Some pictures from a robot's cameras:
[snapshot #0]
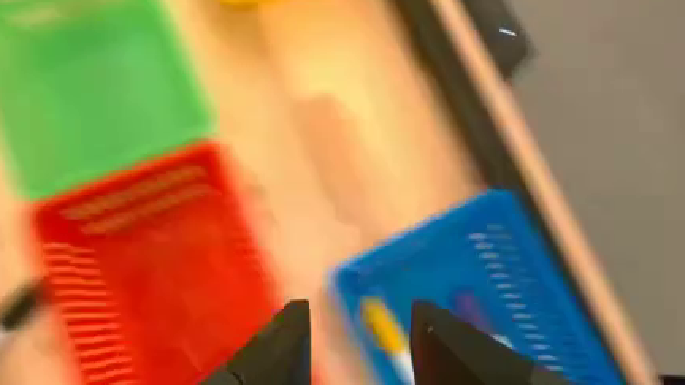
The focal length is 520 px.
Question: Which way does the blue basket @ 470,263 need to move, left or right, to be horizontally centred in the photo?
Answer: Left

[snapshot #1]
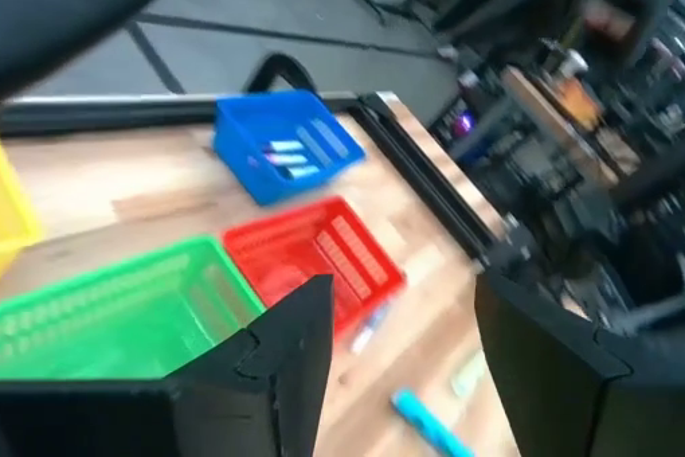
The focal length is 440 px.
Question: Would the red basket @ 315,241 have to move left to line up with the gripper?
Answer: No

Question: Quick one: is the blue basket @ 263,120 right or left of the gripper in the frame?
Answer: Left

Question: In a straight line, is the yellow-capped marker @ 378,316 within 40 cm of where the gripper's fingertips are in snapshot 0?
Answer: Yes

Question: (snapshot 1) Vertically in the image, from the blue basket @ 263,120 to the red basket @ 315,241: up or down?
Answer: Down

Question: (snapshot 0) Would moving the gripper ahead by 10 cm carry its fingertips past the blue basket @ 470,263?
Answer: No

